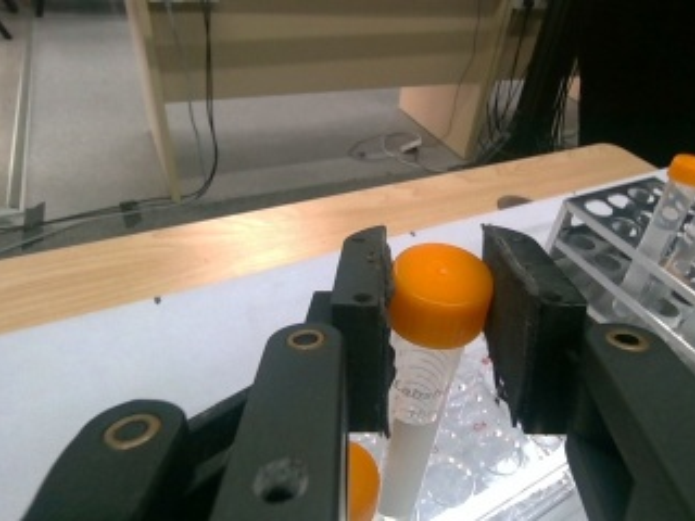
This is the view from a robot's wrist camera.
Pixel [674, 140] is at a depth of 44.3 inches.
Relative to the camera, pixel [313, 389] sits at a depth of 2.4 inches.
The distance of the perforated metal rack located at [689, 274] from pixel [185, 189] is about 64.0 inches.
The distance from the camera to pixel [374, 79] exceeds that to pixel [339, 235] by 45.6 inches.
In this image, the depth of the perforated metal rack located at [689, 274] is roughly 10.2 inches.
